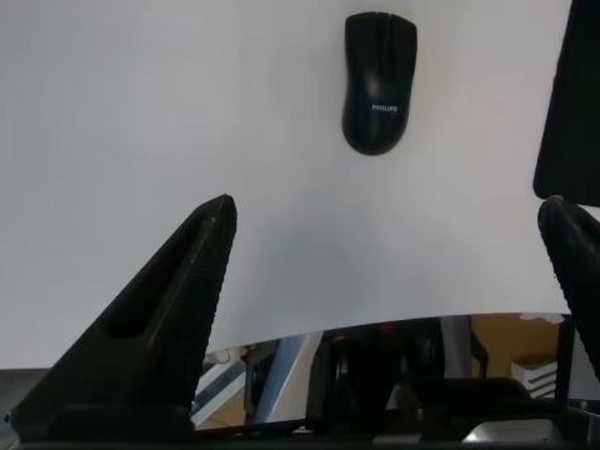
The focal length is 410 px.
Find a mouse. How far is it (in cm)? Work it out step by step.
Pixel: (379, 33)
Endpoints: (347, 82), (411, 84)
Span in pixels = √((411 - 347)² + (84 - 82)²) = 64 px
Physical span ≈ 5.0 cm
Distance from the camera = focal length · physical span / span in pixels = 410 · 5.0 / 64 = 32.0 cm
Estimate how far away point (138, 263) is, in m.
0.324
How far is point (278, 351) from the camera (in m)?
0.366
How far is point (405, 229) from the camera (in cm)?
37.1
